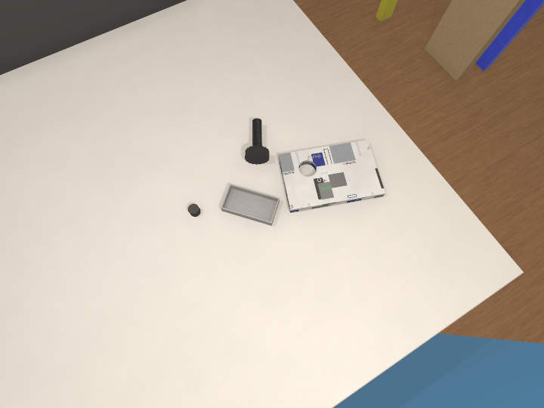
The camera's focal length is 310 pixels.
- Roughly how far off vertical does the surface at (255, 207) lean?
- 90°
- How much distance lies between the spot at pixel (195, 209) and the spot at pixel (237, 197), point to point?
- 83 millimeters
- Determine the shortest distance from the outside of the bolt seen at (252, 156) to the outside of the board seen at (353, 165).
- 19 millimeters
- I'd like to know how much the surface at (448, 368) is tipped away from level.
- 90°
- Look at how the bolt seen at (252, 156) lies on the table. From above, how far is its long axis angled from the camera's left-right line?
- 89°
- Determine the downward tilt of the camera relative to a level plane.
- 70°
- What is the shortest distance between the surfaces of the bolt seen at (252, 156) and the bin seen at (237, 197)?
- 56 millimeters
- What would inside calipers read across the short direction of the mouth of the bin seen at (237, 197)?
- 47 millimeters
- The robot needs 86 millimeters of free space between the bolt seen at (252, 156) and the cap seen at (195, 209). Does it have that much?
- yes
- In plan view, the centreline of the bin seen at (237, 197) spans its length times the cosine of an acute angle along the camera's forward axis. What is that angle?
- 73°
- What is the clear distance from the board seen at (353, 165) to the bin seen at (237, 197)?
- 15 millimeters
